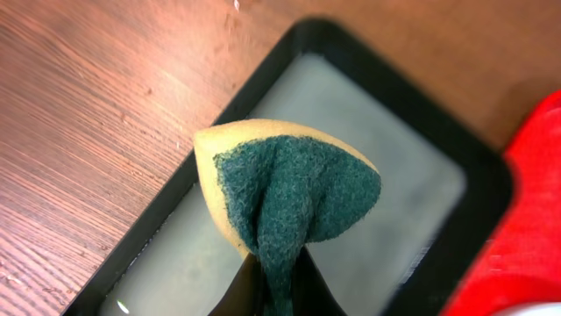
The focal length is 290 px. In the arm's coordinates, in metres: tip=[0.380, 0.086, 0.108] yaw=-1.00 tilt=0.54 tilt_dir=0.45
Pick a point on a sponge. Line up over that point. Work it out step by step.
Sponge: pixel (291, 183)
Spot straight below the gripper: (277, 259)
Gap right in the image ≈ 0.002 m
Gap up in the image ≈ 0.025 m
Image right, in the arm's axes = (cos(yaw), sin(yaw)) = (cos(-1.00), sin(-1.00)) = (0.540, -0.841)
Image up, in the arm's axes = (-sin(yaw), cos(yaw)) = (0.841, 0.540)
Move = gap right * image right + gap up * image up = 0.002 * (0.540, -0.841) + 0.025 * (0.841, 0.540) = (0.022, 0.012) m
New position = tip + move = (0.380, 0.086) + (0.022, 0.012) = (0.402, 0.098) m
Distance to move = sqrt(0.022^2 + 0.012^2) = 0.025 m
Lined up already (within 0.02 m)? 0.025 >= 0.02, so no
